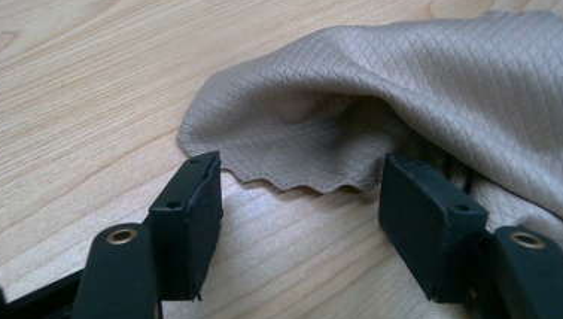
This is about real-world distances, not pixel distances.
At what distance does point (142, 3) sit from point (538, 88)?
17.2cm

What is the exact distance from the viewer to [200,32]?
0.155 m

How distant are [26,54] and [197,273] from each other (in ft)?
0.472

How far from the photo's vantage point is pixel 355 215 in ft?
0.359

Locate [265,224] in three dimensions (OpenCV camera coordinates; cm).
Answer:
(-0.5, 2.1, 10.7)

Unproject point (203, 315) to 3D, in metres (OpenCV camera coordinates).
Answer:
(-0.023, 0.045, 0.092)

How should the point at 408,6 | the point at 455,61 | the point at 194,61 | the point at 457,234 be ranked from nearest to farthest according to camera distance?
the point at 457,234
the point at 455,61
the point at 194,61
the point at 408,6

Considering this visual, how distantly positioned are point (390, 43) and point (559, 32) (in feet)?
0.121

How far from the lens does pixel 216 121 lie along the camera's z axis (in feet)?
0.328

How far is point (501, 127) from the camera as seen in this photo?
0.272ft

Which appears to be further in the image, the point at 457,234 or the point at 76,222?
the point at 76,222

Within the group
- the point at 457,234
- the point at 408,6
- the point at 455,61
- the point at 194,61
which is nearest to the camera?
the point at 457,234

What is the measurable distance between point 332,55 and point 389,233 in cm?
5.4

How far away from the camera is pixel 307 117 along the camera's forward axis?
0.335ft

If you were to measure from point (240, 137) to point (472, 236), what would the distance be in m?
0.067

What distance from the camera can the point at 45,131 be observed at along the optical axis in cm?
12.2

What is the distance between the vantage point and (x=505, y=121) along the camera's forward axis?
0.082 metres

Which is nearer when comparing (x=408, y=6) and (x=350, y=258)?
(x=350, y=258)

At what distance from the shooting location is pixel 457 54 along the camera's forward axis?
9.1 cm

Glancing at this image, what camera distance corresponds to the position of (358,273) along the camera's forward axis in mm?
100

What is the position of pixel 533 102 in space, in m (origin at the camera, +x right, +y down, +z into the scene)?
(0.067, -0.015, 0.088)

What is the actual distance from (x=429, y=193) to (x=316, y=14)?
12.4 cm

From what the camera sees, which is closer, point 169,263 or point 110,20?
point 169,263
